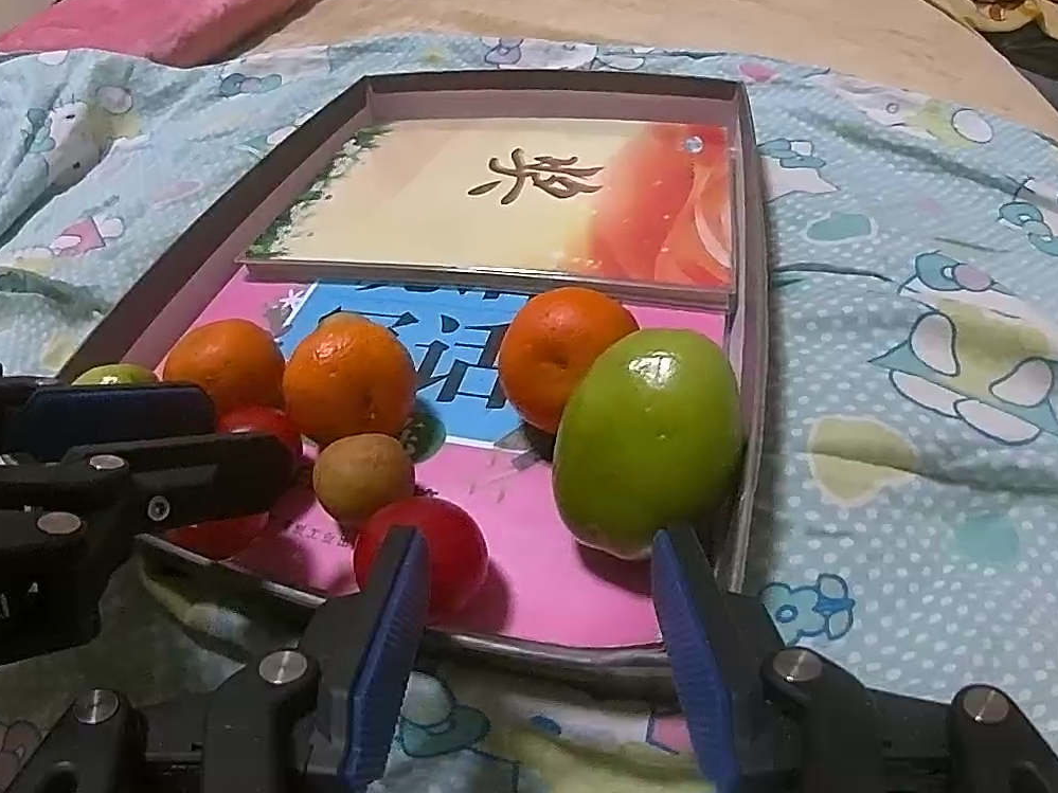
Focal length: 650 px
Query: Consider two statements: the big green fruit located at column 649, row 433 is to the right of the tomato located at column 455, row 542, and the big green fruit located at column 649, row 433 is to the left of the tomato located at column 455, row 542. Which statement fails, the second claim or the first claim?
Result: the second claim
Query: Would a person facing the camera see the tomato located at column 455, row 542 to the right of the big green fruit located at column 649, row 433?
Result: yes
